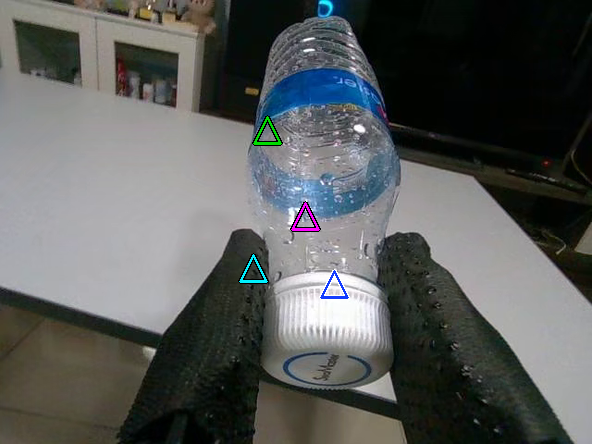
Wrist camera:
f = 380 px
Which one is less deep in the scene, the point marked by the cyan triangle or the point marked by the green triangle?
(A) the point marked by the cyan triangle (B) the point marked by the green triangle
A
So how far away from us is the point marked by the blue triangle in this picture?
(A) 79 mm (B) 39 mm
A
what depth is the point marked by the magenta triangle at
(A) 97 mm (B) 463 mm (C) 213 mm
A
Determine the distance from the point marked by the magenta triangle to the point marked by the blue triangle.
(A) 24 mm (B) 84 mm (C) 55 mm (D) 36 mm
A
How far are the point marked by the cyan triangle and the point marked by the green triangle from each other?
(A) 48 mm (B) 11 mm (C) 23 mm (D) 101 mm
A
